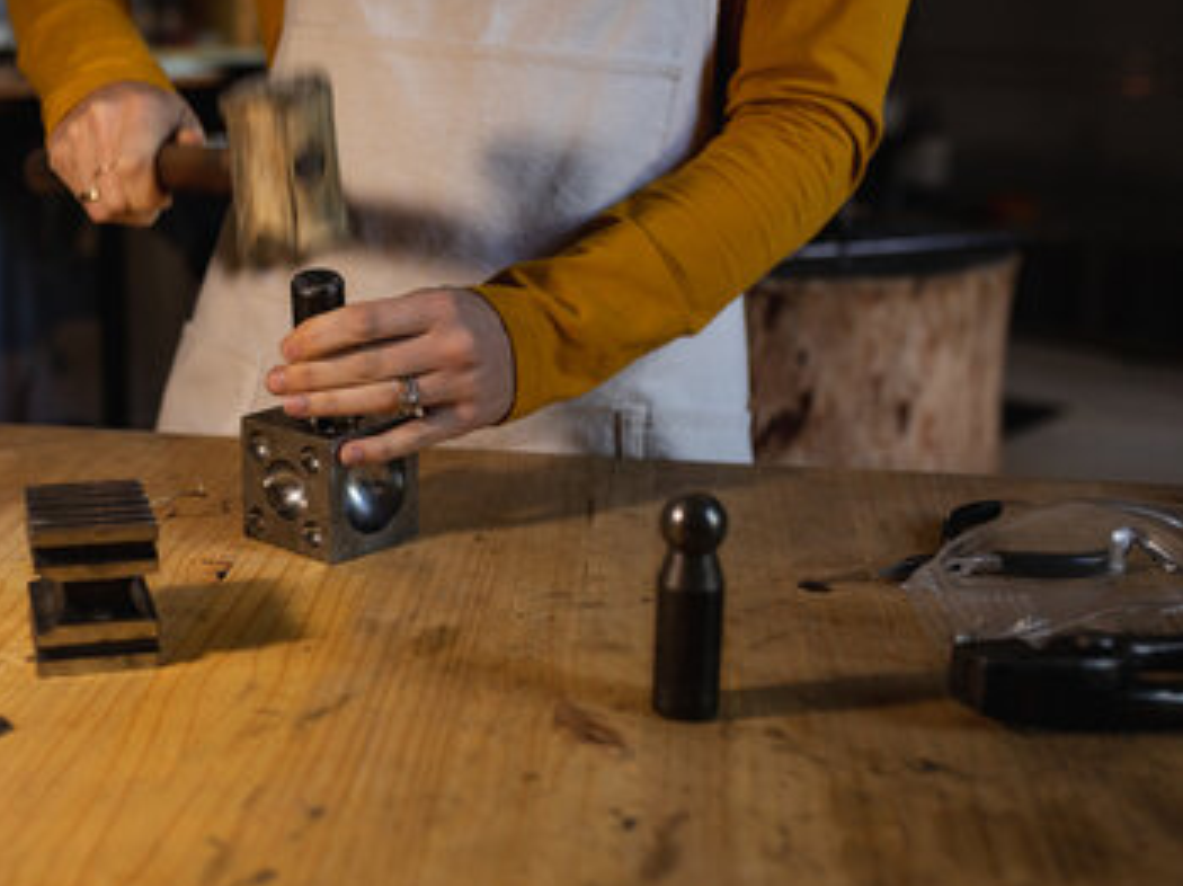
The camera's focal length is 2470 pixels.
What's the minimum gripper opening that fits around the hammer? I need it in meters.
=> 0.11
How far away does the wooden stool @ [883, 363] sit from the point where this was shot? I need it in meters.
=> 2.52
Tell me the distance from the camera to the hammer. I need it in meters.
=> 1.43
